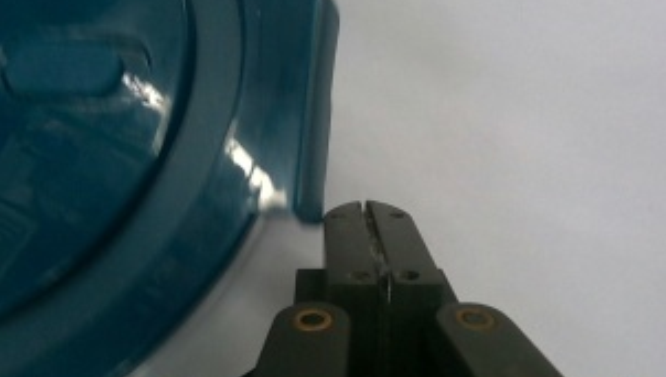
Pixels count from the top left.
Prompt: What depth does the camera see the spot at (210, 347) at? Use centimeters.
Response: Around 15.1 cm.

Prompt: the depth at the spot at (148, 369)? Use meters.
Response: Maybe 0.148 m.

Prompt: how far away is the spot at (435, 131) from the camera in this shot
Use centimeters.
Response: Looks like 16.7 cm.

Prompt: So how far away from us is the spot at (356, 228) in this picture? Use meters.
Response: Roughly 0.102 m from the viewpoint.

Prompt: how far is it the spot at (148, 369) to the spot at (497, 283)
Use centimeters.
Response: Around 11.5 cm, point to point.

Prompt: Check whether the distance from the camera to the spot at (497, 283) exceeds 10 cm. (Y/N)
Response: Y

